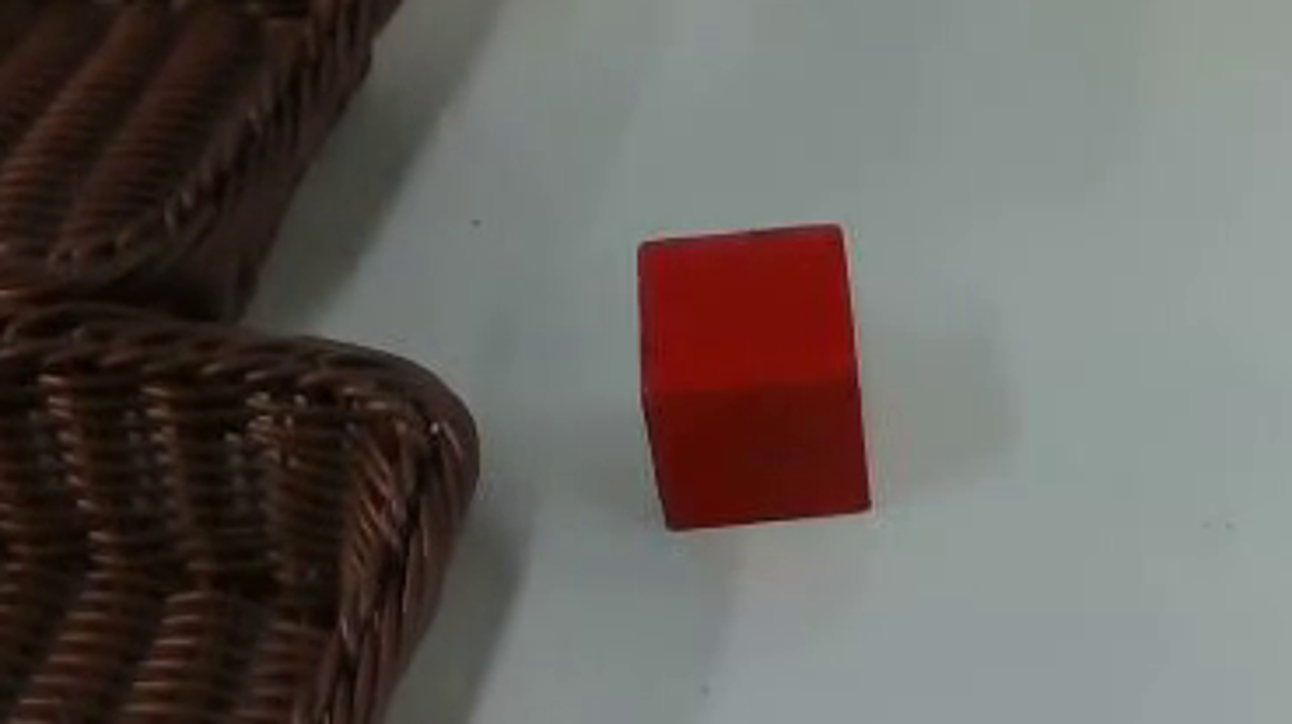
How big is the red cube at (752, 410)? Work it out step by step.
Physical span ≈ 6.5 cm
Endpoints: (736, 236), (763, 518)
Span in pixels = √((763 - 736)² + (518 - 236)²) = 283 px
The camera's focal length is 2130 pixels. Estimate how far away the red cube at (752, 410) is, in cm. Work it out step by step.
Distance from the camera = focal length × physical span / span in pixels = 2130 × 6.5 / 283 = 48.9 cm
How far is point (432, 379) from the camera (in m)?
0.45
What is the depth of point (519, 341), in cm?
54.1
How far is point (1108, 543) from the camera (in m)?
0.49
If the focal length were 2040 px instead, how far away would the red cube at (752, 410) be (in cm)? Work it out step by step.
Distance from the camera = focal length × physical span / span in pixels = 2040 × 6.5 / 283 = 46.9 cm
